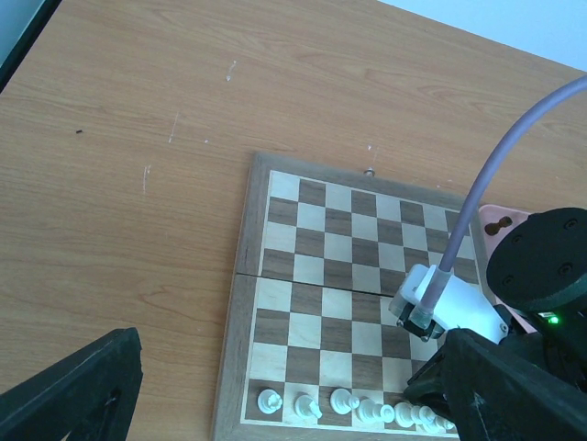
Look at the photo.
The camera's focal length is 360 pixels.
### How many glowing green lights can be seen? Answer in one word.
One

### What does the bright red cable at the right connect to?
The cable is light purple rather than red, and it runs into a white device.

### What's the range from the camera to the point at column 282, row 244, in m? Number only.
0.357

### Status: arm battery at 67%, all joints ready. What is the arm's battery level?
The arm's battery level is 67%.

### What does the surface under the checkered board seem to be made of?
It seems to be made of wood or a wood-look laminate.

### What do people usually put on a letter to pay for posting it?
A postage stamp

